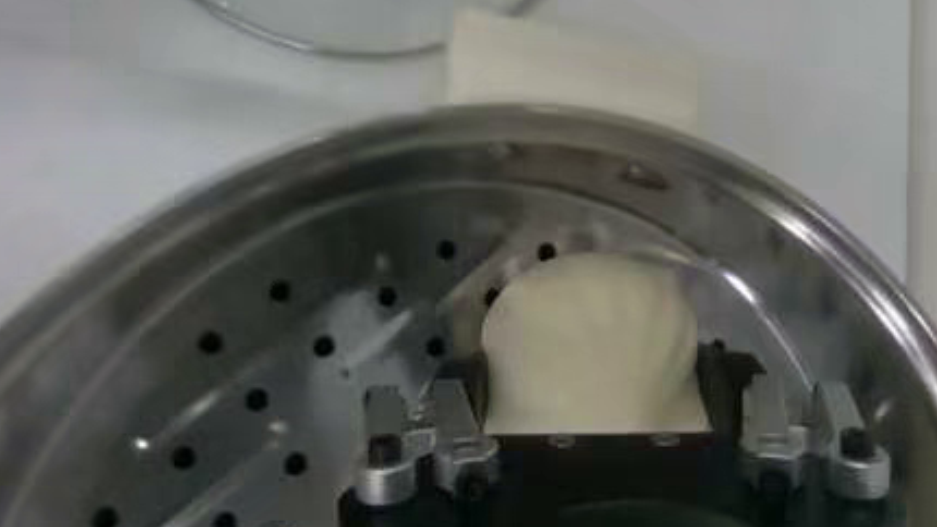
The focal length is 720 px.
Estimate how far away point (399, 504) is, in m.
0.141
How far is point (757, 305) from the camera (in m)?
0.260
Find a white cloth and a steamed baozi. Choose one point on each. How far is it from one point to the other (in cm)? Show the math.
White cloth: pixel (569, 68), depth ≈ 21.0 cm
Steamed baozi: pixel (587, 351), depth ≈ 22.5 cm
Offset in the image plane ≈ 8.6 cm
Depth offset = 22.5 - 21.0 = 1.5 cm
Distance = √(offset in the image plane² + depth offset²) = √(8.6² + 1.5²) = 8.7 cm
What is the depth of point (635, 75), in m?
0.216
